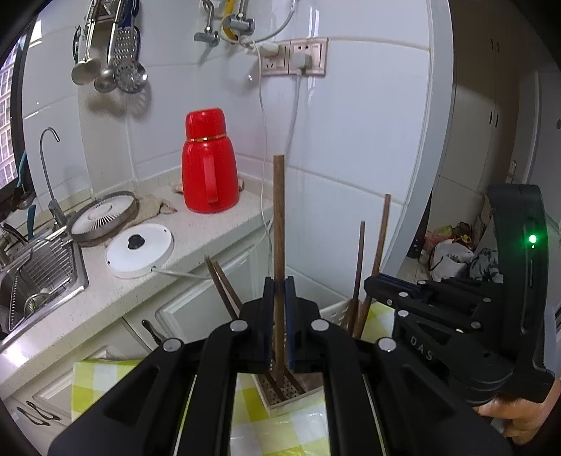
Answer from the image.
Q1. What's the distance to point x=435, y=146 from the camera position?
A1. About 406 millimetres

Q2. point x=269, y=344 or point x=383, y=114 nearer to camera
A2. Point x=269, y=344

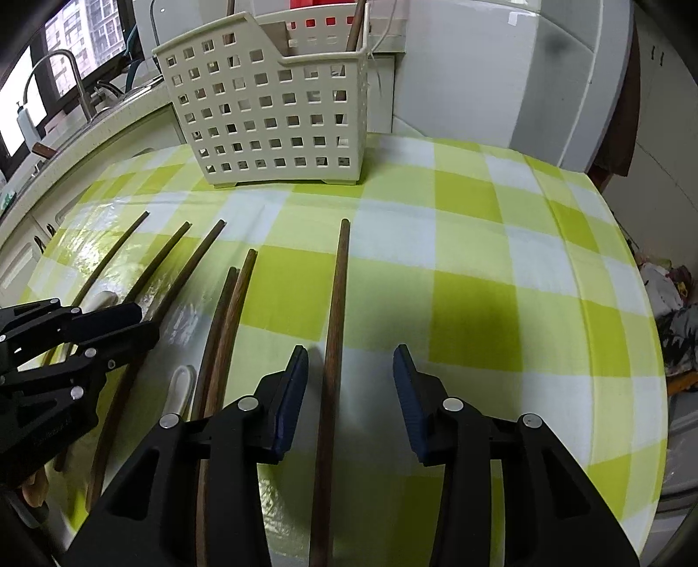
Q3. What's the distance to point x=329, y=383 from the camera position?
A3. About 123 millimetres

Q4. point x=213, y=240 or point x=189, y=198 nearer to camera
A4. Point x=213, y=240

